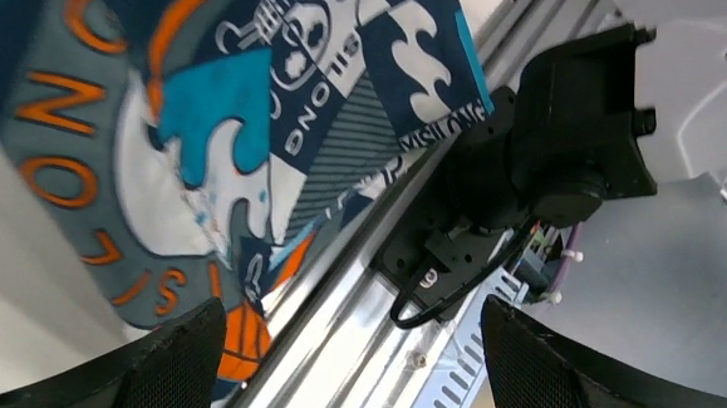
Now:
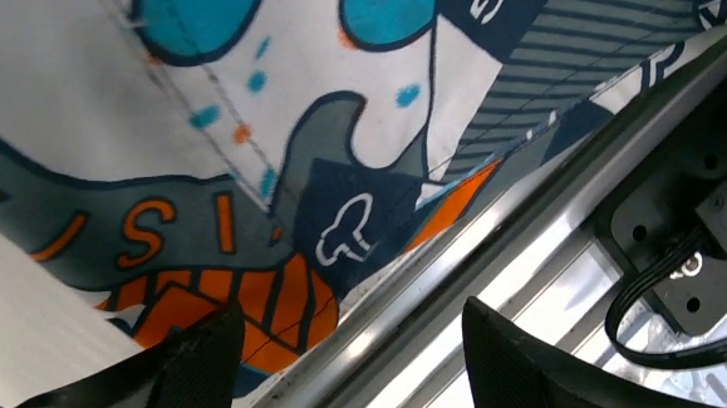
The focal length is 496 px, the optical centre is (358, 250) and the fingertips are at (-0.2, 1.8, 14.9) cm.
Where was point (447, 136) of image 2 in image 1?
[282, 217]
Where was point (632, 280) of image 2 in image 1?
[402, 291]
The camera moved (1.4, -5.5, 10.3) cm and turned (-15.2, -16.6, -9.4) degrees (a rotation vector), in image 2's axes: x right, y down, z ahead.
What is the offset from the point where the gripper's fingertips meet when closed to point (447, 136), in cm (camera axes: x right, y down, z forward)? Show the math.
Same point in image 1: (282, 217)
Lens distortion: small
With the camera's turn undone = (282, 217) rotated by (15.2, 16.6, 9.4) degrees = (445, 78)
Disparity in y = 78 - 136 = -58 px
Pixels from centre = 78 - 250 = -172 px
Depth = (focal length * move down - pixels from centre * move ahead) / disparity = (496 * (-5.5) - (-172) * 10.3) / (-58) = (-2728 - (-1771.6)) / (-58) = -956.4 / (-58) = 16.5 cm
Right of the camera = (x - centre x) * depth / focal length = (447 - 358) * 16.5 / 496 = 3.0 cm
Down from the camera = (y - centre y) * depth / focal length = (136 - 250) * 16.5 / 496 = -3.8 cm
From the fingertips = (right, down, depth) - fingertips = (3.0, -3.8, 16.5) - (-0.2, 1.8, 14.9) = (3.2, -5.6, 1.6) cm
Between the fingers? no
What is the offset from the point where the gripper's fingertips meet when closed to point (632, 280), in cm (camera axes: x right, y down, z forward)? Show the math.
Same point in image 1: (402, 291)
Lens distortion: small
With the camera's turn undone = (402, 291) rotated by (15.2, 16.6, 9.4) degrees = (560, 176)
Disparity in y = 176 - 280 = -104 px
Pixels from centre = 176 - 250 = -74 px
Depth = (focal length * move down - pixels from centre * move ahead) / disparity = (496 * (-5.5) - (-74) * 10.3) / (-104) = (-2728 - (-762.2)) / (-104) = -1965.8 / (-104) = 18.9 cm
Right of the camera = (x - centre x) * depth / focal length = (632 - 358) * 18.9 / 496 = 10.4 cm
Down from the camera = (y - centre y) * depth / focal length = (280 - 250) * 18.9 / 496 = 1.1 cm
From the fingertips = (right, down, depth) - fingertips = (10.4, 1.1, 18.9) - (-0.2, 1.8, 14.9) = (10.6, -0.7, 4.0) cm
Between the fingers? no
